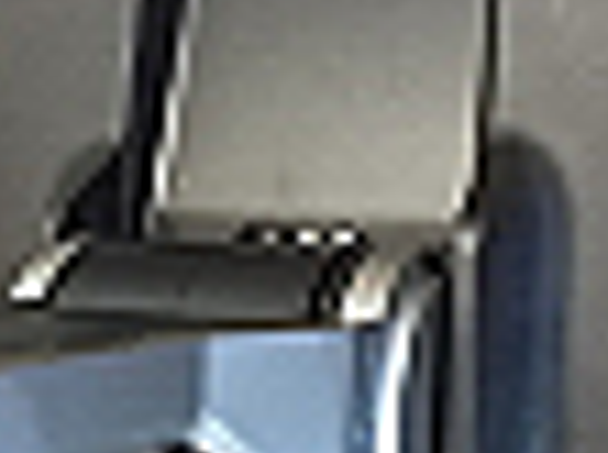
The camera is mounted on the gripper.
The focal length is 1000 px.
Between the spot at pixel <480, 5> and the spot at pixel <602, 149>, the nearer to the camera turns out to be the spot at pixel <602, 149>.
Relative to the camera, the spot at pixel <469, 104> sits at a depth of 47.4 centimetres.
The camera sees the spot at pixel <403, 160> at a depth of 48.7 centimetres.
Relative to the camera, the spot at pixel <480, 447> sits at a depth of 38.3 centimetres.
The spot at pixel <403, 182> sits 48.4 centimetres from the camera.
